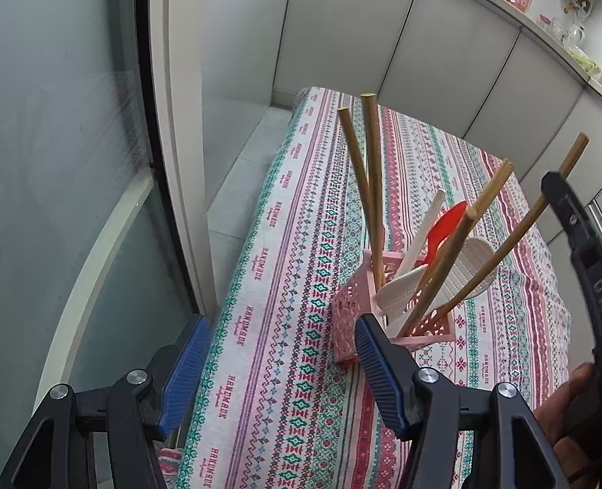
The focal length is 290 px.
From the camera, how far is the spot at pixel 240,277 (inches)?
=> Relative to the camera, the spot at pixel 240,277 sits at a depth of 11.7 inches.
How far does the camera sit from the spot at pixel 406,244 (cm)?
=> The distance from the camera to the spot at pixel 406,244 is 37.6 centimetres.
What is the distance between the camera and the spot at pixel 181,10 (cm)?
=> The distance between the lens and the spot at pixel 181,10 is 12.6 centimetres.
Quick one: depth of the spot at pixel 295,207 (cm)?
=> The distance from the camera to the spot at pixel 295,207 is 36.9 centimetres.
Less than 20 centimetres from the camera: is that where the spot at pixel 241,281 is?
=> nope
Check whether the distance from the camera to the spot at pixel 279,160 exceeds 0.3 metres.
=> yep
